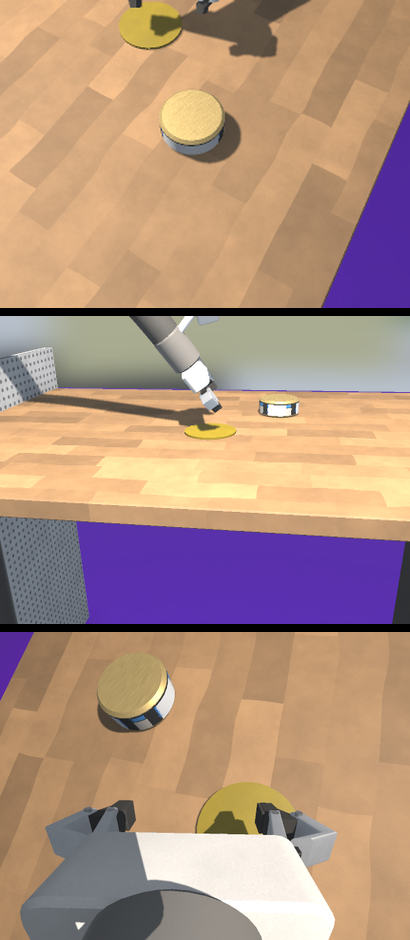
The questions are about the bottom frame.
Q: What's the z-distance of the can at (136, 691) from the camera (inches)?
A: The camera is 8.3 inches from the can at (136, 691).
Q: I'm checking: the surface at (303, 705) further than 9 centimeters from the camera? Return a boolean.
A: true
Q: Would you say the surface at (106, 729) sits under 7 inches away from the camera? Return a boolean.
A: false
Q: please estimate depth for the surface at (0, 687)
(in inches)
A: 61.6 inches.
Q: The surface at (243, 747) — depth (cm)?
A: Somewhere near 21.0 centimeters.
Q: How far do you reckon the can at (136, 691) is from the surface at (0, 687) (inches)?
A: I'd say 85.7 inches.
